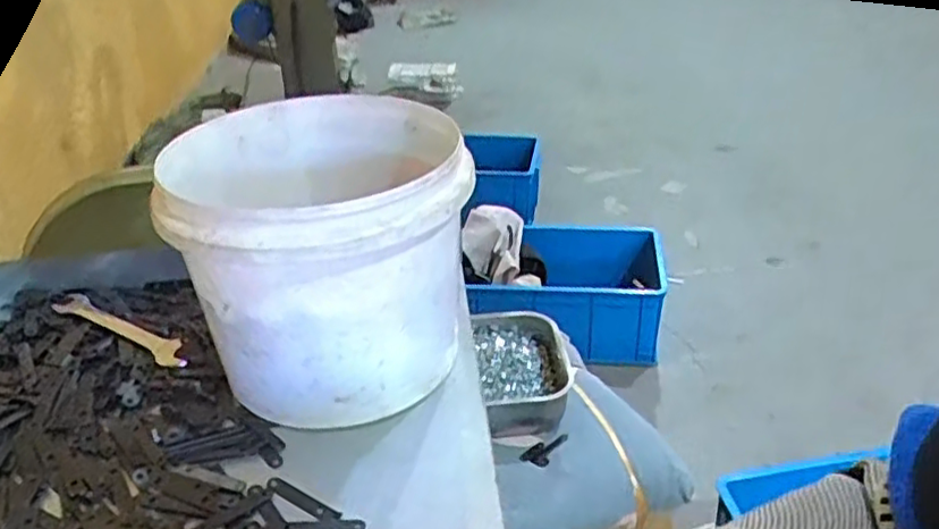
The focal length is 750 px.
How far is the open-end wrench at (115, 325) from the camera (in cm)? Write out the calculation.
Edges: (56, 302), (187, 362)
Actual size across the line of sight ≈ 10.6 cm
Apparent size = √((187 − 56)² + (362 − 302)²) = 144 px
Depth = focal length × actual size ÷ apparent size = 750 × 10.6 ÷ 144 = 55.2 cm
